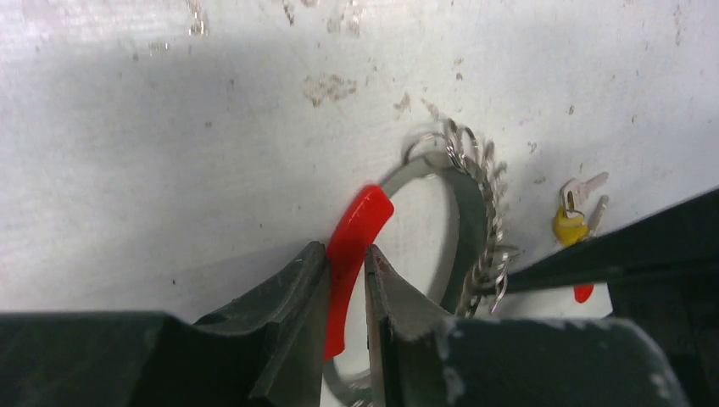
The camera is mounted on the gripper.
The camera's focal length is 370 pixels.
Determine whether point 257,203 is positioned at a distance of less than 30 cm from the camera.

Yes

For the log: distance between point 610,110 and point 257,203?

23.5 cm

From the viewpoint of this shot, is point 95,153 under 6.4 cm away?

No

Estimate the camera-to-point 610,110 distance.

23.7 cm

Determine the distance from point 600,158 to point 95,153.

28.0 cm

